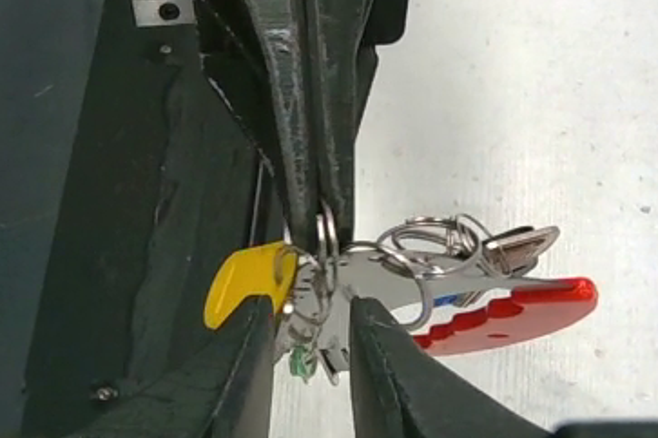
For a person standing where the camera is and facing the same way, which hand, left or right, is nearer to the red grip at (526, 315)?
right
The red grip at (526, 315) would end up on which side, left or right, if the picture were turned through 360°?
right
